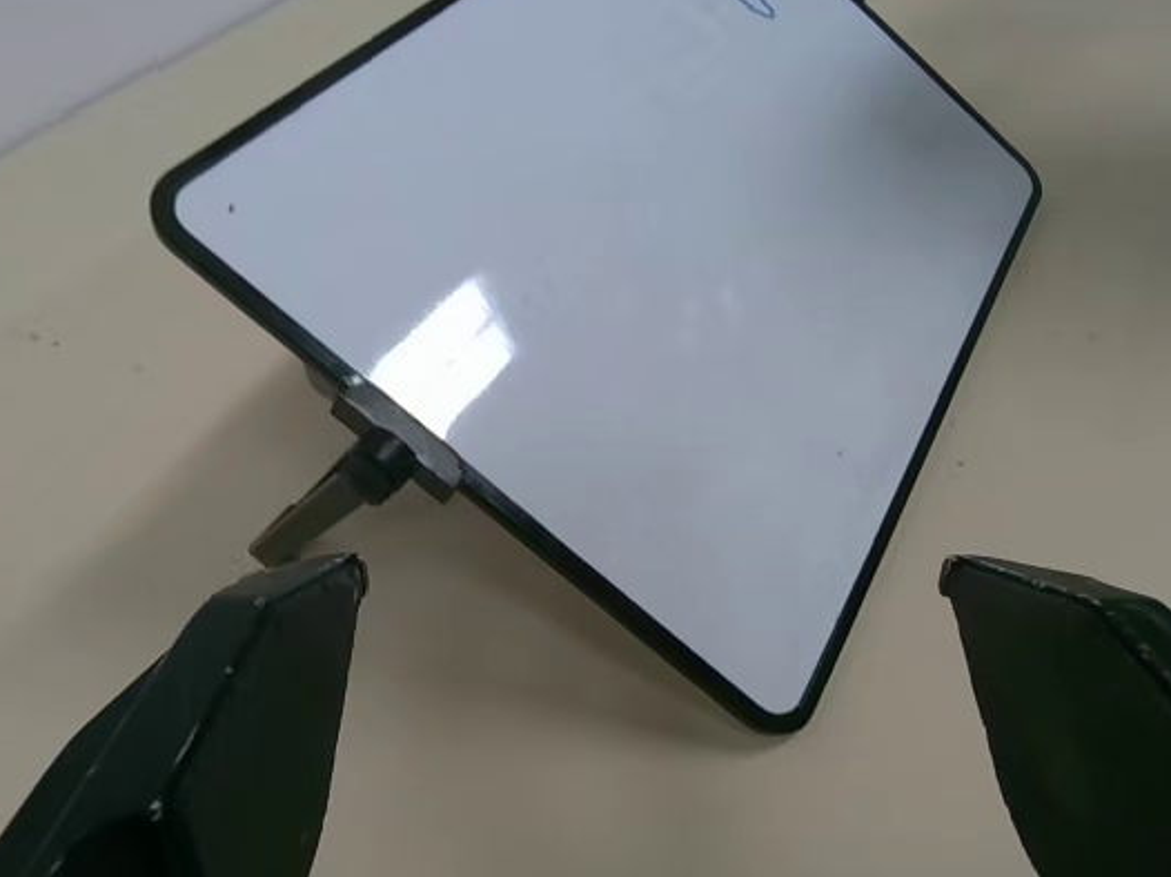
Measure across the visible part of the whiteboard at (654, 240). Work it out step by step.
Real size: about 19.5 cm
Edges: (399, 29), (917, 458)
Size in the image = sqrt((917 - 399)^2 + (458 - 29)^2) = 673 px
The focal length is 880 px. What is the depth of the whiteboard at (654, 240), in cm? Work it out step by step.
Depth = focal length * real size / size in the image = 880 * 19.5 / 673 = 25.5 cm
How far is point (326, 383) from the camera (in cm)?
20.3
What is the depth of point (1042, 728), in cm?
8.3
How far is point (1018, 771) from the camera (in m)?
0.087
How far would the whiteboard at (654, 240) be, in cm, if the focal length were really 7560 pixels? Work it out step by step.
Depth = focal length * real size / size in the image = 7560 * 19.5 / 673 = 219.0 cm
